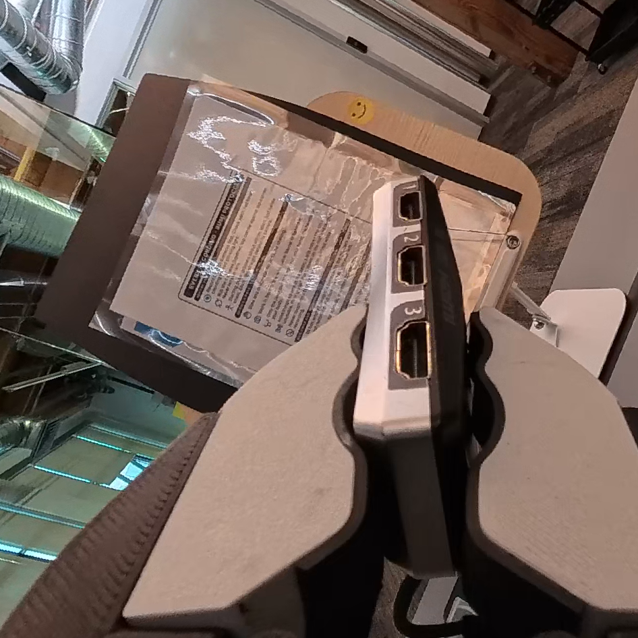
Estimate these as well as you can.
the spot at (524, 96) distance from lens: 350.3 cm
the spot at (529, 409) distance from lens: 8.7 cm
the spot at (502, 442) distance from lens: 8.2 cm
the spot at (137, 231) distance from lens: 52.6 cm
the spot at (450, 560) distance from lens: 9.0 cm
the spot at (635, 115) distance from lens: 59.3 cm
